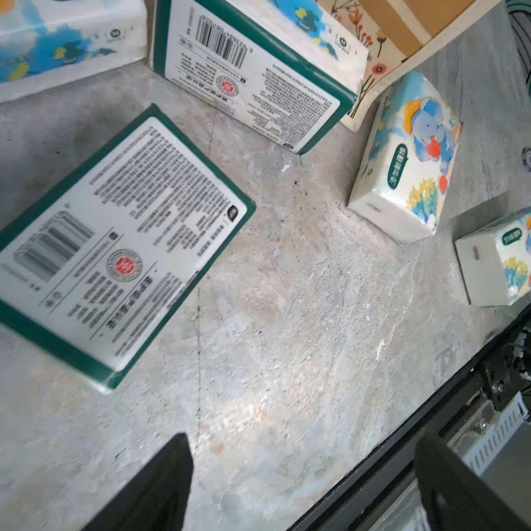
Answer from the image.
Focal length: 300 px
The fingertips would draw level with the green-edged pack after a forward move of 0.089 m.
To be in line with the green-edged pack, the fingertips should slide 0.111 m to the left.
